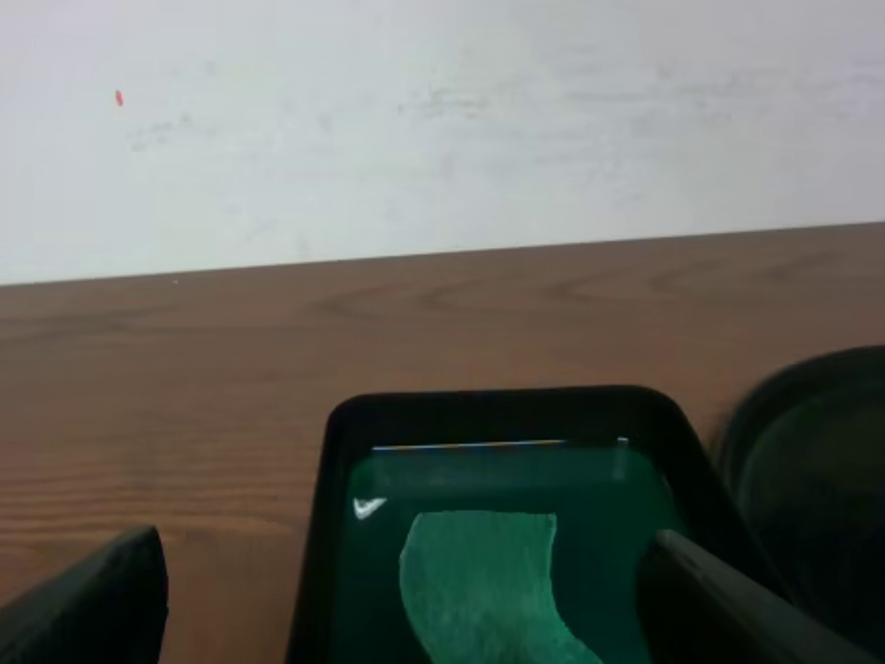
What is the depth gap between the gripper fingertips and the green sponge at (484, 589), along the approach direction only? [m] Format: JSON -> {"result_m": 0.109}
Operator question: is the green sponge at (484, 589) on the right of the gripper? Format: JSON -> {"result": true}
